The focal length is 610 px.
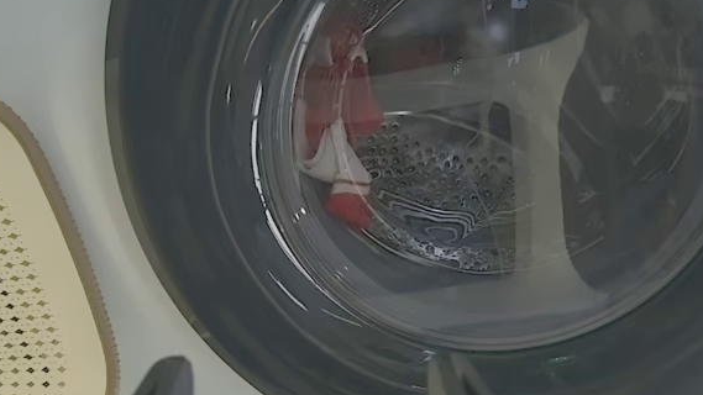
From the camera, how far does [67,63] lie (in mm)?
395

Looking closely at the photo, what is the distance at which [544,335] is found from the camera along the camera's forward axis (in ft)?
1.398

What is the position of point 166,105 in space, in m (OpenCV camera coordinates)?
(-0.111, -0.054, 0.363)

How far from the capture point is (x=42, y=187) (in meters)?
0.422

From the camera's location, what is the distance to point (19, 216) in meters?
0.426

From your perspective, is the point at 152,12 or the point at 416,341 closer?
the point at 152,12

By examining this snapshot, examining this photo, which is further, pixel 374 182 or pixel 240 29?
pixel 374 182

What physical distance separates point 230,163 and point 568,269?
0.245 meters

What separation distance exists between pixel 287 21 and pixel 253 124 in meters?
0.067

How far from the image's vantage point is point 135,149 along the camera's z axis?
0.372m

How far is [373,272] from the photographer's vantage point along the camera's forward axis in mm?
452

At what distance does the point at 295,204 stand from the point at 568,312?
20.7cm

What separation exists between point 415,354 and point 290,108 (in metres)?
0.195

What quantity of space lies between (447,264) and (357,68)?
163 millimetres

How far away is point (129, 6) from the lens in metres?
0.339

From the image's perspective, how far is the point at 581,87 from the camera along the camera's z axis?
0.402m

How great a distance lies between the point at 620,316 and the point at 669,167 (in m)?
0.099

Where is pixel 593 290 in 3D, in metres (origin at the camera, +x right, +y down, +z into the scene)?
(0.167, 0.066, 0.432)

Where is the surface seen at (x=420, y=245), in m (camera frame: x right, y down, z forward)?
(0.053, 0.038, 0.474)

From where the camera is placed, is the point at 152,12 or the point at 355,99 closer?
the point at 152,12

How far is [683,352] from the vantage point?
1.261 ft
